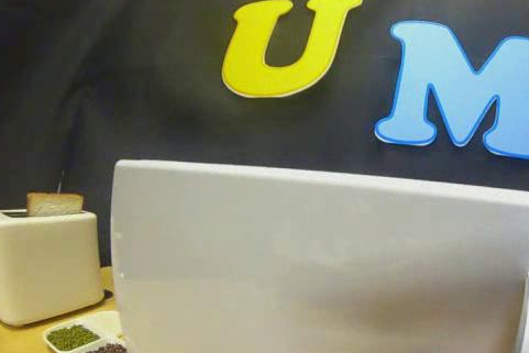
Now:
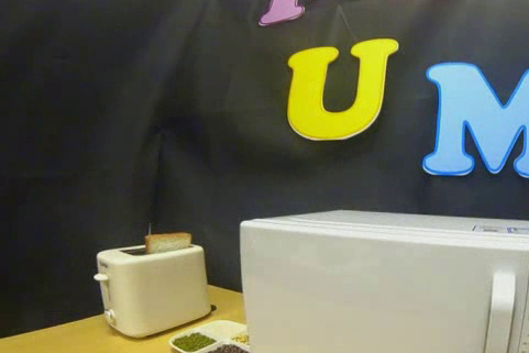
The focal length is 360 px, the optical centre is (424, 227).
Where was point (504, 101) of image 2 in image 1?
[477, 67]
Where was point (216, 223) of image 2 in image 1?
hidden
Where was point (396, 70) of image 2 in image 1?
[356, 26]
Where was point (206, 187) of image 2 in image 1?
[120, 149]
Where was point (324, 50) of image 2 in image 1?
[278, 2]
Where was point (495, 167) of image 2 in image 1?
[461, 139]
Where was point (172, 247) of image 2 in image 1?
[58, 211]
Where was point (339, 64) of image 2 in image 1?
[291, 17]
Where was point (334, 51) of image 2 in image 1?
[289, 3]
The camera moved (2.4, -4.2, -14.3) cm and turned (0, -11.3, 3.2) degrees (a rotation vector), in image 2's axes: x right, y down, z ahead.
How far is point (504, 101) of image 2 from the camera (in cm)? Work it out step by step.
Match in image 1: (477, 67)
Lens distortion: too large to triangulate
Estimated depth ≈ 74.9 cm
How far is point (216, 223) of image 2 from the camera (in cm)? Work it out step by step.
Match in image 1: hidden, so can't triangulate
Estimated depth ≈ 86.2 cm
